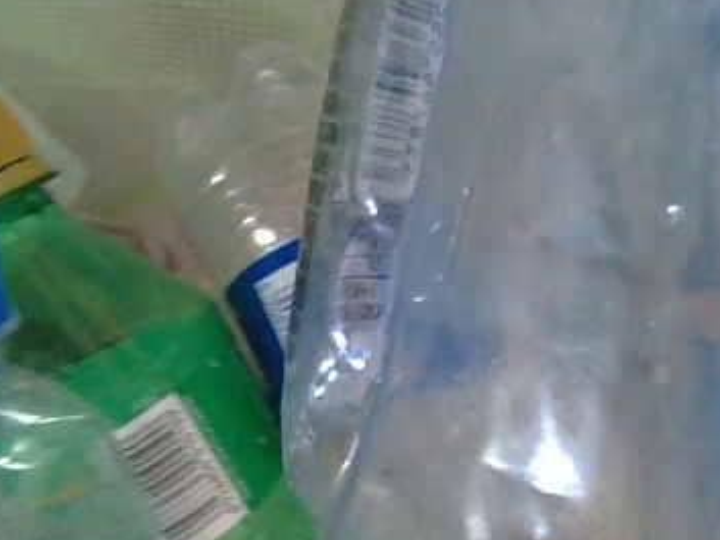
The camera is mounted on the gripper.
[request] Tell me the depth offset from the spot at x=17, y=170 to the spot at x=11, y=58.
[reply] By about 84 mm.
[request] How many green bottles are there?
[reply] There is one green bottle.
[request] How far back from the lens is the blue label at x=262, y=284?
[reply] It's 173 mm away.
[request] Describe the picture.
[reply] A close-up of plastic bottles and clear plastic packaging, including a green bottle with a yellow cap and a clear one with a blue and white label.
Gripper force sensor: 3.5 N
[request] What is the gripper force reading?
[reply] The gripper force reading is 3.5 N.
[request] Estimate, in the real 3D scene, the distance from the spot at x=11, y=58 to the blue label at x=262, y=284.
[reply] 119 mm or so.
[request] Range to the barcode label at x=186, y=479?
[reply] It's about 157 mm away.
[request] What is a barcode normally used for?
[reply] Scanning to identify a product
